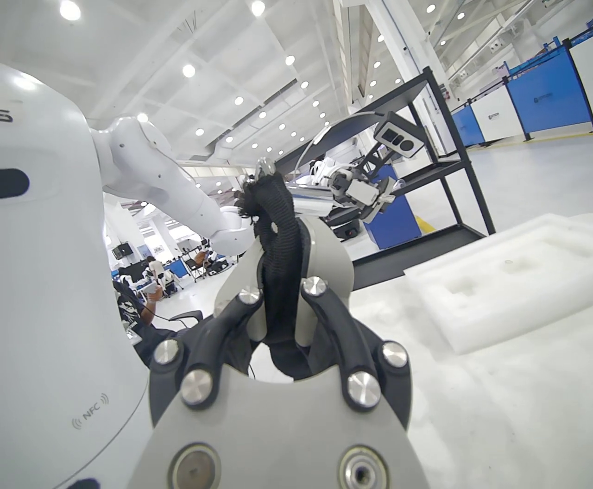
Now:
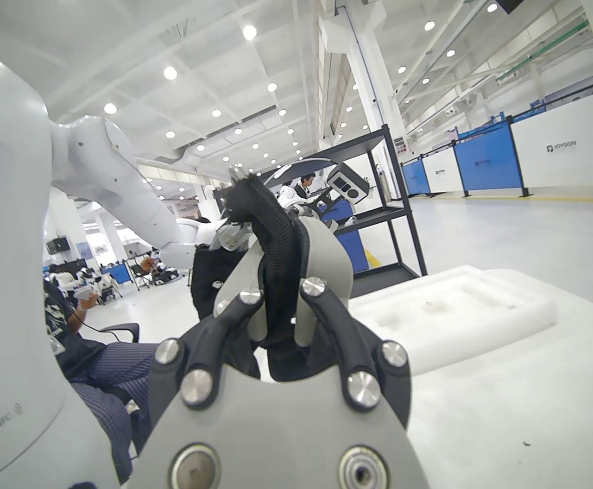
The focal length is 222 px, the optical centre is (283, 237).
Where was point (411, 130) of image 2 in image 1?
[453, 74]
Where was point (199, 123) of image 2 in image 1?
[224, 115]
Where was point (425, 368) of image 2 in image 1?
[514, 333]
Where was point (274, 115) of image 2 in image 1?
[296, 89]
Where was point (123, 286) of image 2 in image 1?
[183, 280]
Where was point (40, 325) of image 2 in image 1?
[115, 322]
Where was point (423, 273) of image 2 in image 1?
[490, 231]
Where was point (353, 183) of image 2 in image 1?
[406, 132]
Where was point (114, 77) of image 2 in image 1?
[141, 86]
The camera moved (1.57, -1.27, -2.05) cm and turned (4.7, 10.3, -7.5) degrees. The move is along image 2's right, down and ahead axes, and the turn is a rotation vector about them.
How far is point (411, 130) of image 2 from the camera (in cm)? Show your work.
Match in image 1: (453, 74)
Lens distortion: too large to triangulate
Estimated depth ~ 540.6 cm
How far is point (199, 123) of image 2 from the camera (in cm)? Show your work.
Match in image 1: (224, 115)
Lens distortion: small
Without the rotation = (224, 115) rotated by (-4.7, -10.3, 7.5) degrees = (198, 122)
Shift in x = 198 - 199 = -1 px, too small to triangulate
Estimated depth ~ 563.5 cm
